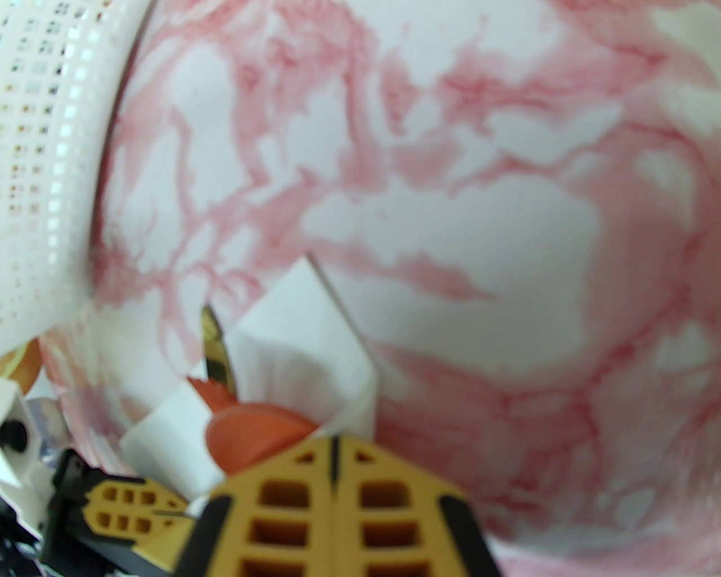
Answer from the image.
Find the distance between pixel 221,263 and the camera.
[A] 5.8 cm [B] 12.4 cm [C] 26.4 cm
B
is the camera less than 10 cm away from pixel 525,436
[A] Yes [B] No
A
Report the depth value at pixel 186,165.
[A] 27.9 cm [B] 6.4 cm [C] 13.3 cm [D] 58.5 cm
C
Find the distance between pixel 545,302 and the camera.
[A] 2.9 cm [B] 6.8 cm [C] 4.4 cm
B
